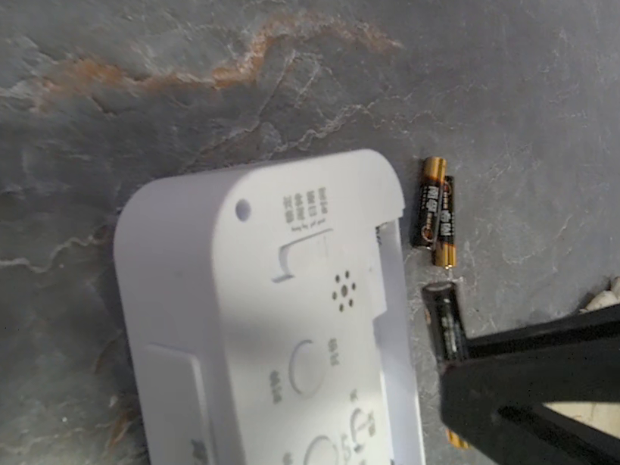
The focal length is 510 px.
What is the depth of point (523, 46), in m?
0.353
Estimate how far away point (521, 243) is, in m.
0.345
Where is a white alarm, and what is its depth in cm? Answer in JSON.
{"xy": [257, 258], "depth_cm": 10.8}
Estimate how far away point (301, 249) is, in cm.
11.7
